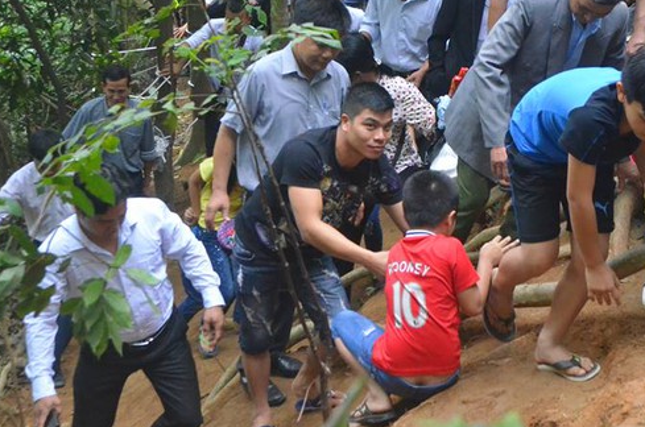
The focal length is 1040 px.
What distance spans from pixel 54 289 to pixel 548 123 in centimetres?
195

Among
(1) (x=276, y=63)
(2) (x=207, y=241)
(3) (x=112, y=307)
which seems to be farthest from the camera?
(2) (x=207, y=241)

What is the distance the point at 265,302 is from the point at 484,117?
1.38m

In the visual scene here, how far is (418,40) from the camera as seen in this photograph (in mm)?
7064

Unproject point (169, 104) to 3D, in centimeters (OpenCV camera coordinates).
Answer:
(-53, -38, 363)

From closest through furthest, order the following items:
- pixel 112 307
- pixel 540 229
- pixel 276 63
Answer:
pixel 112 307
pixel 540 229
pixel 276 63

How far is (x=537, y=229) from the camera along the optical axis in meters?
4.28

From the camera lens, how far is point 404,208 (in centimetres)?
439

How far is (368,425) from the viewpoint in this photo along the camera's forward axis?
15.4 feet

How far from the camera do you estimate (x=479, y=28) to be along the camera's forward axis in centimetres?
664

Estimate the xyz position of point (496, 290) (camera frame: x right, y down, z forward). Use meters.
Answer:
(0.78, 0.35, 4.66)

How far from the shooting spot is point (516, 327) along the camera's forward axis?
5140 millimetres

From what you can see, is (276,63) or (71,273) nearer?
(71,273)

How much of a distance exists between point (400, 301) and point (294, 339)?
208 centimetres

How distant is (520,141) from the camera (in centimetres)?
423

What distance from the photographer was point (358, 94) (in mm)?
4583

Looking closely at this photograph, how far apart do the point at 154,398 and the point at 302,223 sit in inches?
104

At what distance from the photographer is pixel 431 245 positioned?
168 inches

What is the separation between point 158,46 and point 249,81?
3.58m

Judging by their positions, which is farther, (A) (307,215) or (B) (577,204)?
(A) (307,215)

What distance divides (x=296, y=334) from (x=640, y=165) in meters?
2.70

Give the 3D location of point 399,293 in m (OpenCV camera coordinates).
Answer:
(0.32, 0.33, 4.33)

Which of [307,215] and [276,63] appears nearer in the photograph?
[307,215]
